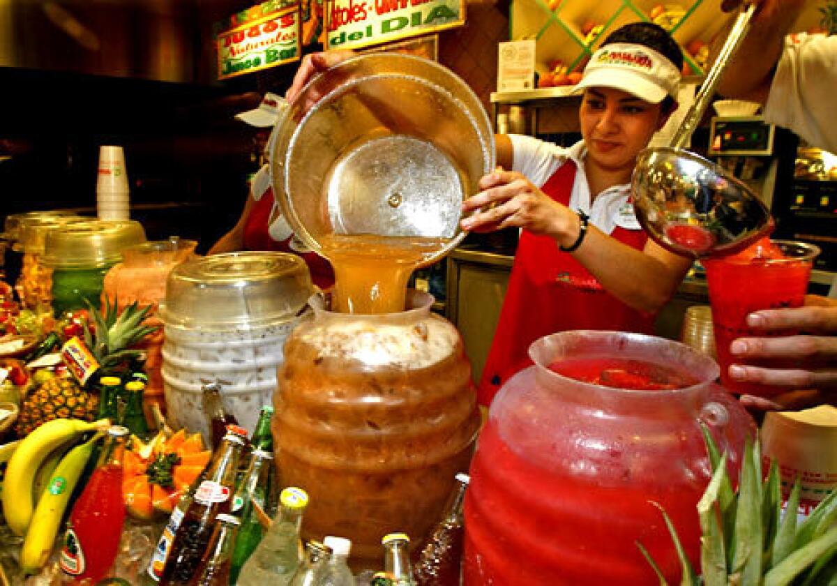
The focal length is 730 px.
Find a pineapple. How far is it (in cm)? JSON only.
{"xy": [107, 358], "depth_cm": 114.1}
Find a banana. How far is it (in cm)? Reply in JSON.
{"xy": [54, 508], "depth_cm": 88.1}
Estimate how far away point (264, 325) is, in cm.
102.4
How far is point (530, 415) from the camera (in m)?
0.680
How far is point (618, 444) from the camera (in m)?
0.634
